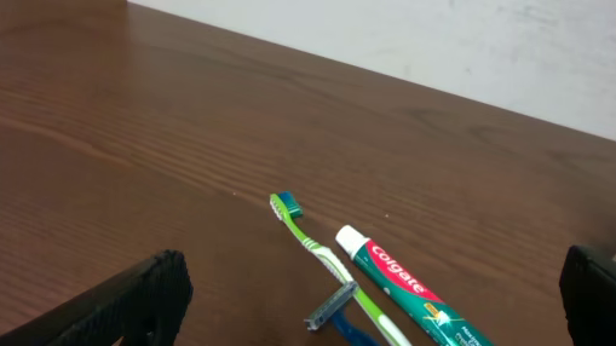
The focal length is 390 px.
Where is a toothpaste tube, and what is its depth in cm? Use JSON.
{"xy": [364, 248], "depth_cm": 29.4}
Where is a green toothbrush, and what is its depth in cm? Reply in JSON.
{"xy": [286, 207], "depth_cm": 32.7}
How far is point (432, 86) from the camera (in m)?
0.621
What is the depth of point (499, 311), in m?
0.295
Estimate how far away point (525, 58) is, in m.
0.569
